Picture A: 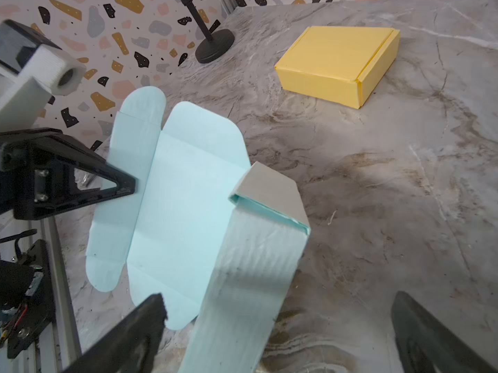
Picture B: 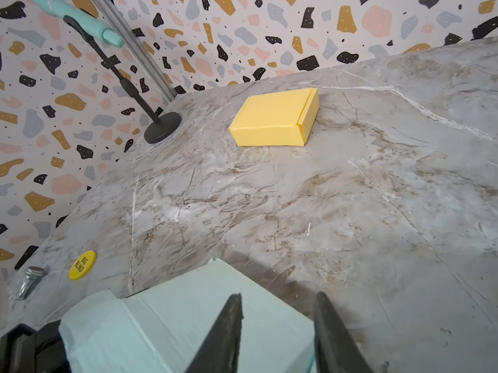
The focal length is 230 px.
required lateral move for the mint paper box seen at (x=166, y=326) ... left
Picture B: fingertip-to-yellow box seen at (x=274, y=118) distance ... 351 millimeters
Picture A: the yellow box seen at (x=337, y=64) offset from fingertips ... right 87 millimeters; up 66 millimeters; forward 287 millimeters
